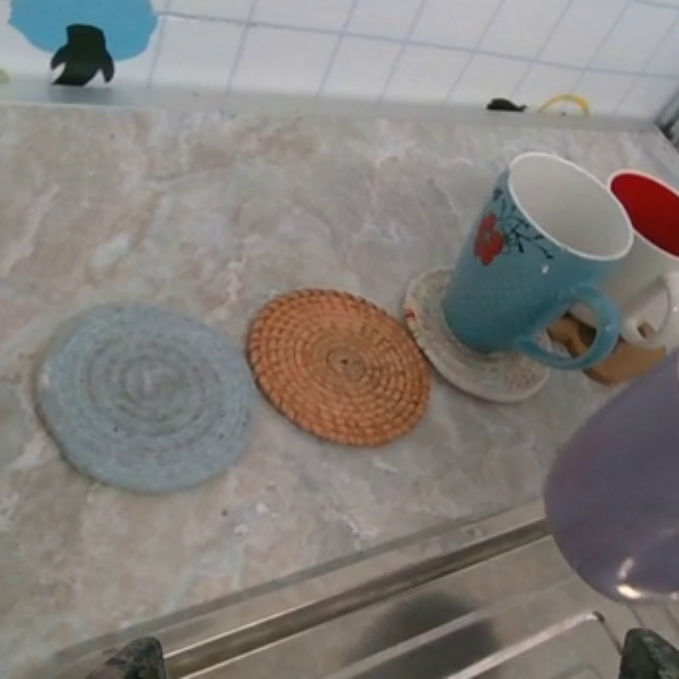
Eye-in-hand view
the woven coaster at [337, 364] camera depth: 43 cm
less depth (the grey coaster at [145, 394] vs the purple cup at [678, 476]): The purple cup
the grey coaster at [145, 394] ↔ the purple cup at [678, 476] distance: 24 cm
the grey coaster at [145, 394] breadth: 10 cm
